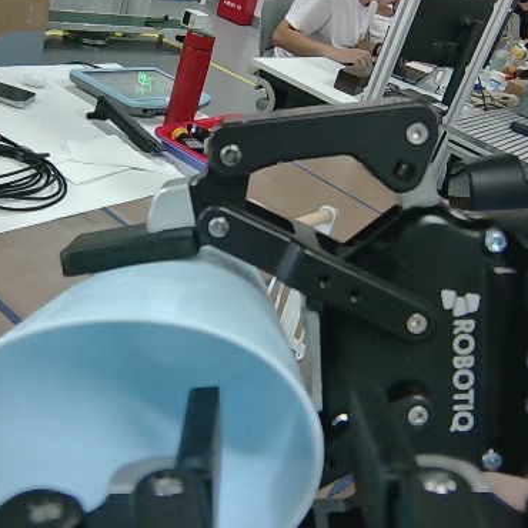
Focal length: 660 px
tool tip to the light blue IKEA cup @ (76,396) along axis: 0.020 metres
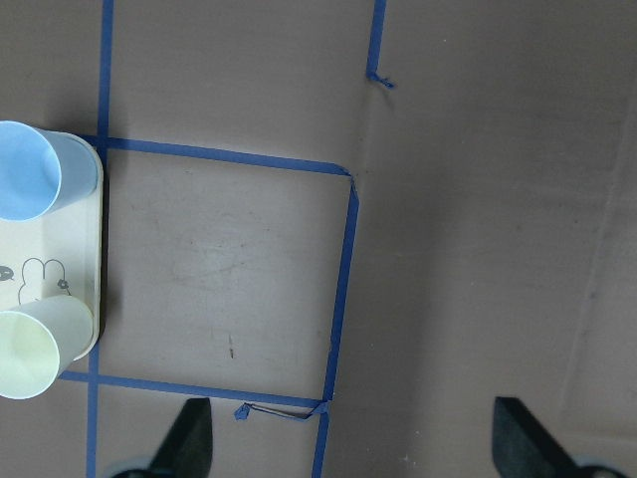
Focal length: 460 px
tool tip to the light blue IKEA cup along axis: 0.283 metres
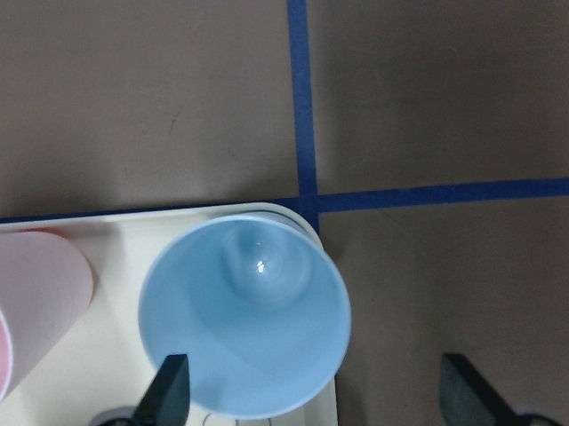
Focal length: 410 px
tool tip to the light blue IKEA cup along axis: 0.073 metres
